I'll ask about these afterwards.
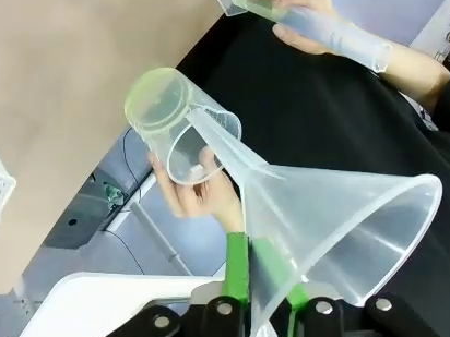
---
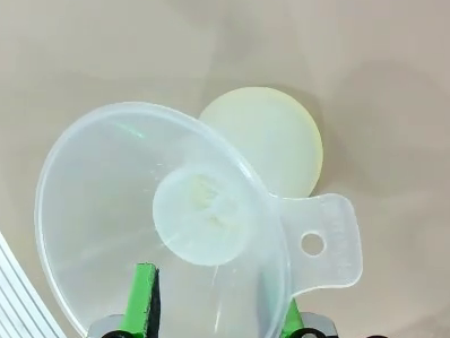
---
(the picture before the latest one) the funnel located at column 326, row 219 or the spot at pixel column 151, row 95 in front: The funnel located at column 326, row 219.
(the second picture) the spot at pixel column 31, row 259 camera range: 16.0 in.
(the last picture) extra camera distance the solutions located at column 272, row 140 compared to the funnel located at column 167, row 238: 5.3 in.
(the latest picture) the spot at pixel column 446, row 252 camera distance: 12.4 in.
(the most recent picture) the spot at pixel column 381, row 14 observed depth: 11.3 in.
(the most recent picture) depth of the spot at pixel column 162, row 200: 7.0 in.
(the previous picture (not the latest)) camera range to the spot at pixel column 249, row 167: 6.8 in.
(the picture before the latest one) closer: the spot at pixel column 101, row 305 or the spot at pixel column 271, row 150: The spot at pixel column 271, row 150.
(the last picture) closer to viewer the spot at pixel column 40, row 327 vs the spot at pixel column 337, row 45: The spot at pixel column 337, row 45.
